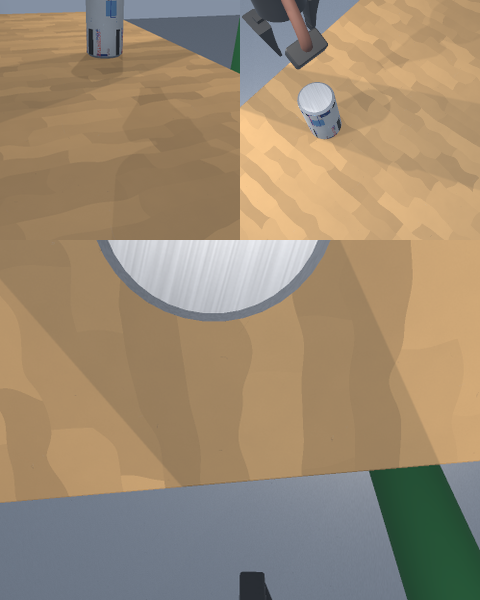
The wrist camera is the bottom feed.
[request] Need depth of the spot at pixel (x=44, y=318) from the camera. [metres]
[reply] Around 0.32 m
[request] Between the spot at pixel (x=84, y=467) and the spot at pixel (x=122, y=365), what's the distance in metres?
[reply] Around 0.07 m
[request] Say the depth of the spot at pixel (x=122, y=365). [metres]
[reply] Around 0.33 m
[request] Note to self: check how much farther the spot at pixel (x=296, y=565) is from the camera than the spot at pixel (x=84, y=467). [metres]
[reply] Around 0.98 m
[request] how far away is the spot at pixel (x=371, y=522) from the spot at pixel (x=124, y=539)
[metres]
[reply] Around 0.48 m
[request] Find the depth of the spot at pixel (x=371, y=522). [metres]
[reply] Around 1.29 m
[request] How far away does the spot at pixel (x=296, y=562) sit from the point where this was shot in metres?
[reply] Around 1.34 m
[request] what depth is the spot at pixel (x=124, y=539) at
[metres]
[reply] Around 1.31 m
